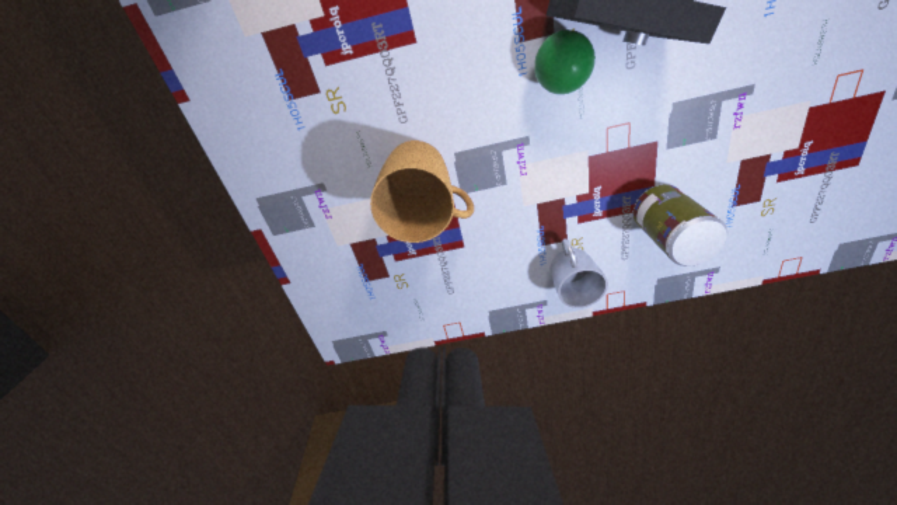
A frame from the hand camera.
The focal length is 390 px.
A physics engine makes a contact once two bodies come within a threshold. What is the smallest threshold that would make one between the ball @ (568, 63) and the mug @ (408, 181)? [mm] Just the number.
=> 145
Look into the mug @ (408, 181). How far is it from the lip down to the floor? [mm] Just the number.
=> 117
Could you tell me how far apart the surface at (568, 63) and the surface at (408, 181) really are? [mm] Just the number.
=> 248
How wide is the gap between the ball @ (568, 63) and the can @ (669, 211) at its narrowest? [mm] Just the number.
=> 199
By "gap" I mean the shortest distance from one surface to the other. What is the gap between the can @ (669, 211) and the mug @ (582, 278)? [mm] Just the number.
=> 80
